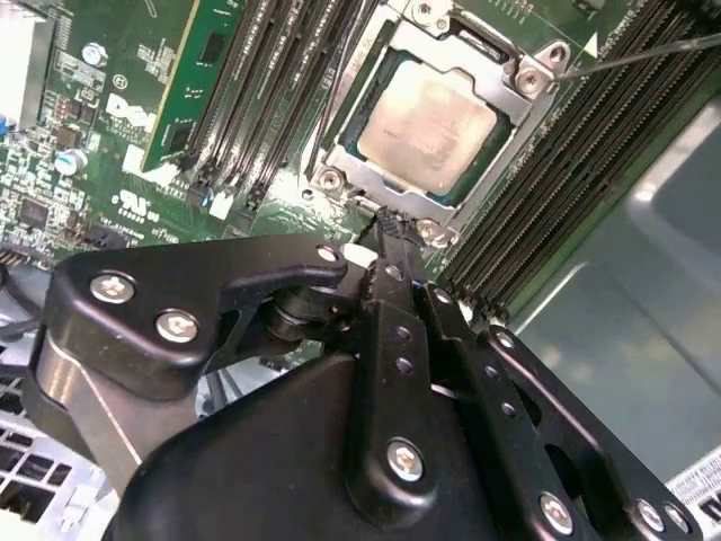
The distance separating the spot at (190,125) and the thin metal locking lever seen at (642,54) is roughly 16.5 centimeters.
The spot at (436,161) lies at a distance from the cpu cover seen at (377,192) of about 2.6 centimeters.
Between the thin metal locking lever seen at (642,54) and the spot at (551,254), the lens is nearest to the thin metal locking lever seen at (642,54).
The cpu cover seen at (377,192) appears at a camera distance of 18.3 centimeters.
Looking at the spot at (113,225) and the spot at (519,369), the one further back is the spot at (113,225).
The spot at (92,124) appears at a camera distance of 17.6 centimeters.
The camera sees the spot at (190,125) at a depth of 16.4 centimeters.
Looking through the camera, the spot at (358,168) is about 17.8 centimeters away.
